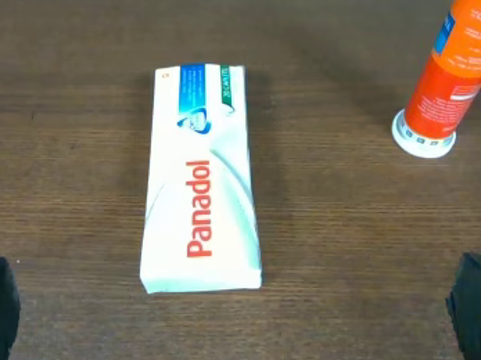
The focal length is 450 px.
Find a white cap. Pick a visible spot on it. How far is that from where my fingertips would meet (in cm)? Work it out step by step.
Where the fingertips would meet: pixel (234, 280), depth: about 9.5 cm
White cap: pixel (423, 147), depth: about 24.9 cm
Forward = object depth - fingertip depth = 24.9 - 9.5 = 15.4 cm
Right of the fingertips: about 10.4 cm
Down from the fingertips: about -1.9 cm
Distance = sqrt(forward^2 + right^2 + down^2) = sqrt(15.4^2 + 10.4^2 + (-1.9)^2) = 18.7 cm
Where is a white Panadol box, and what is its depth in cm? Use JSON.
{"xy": [201, 256], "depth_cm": 19.1}
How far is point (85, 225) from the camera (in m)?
0.23
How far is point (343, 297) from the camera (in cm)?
20.6
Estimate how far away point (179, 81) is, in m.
0.25
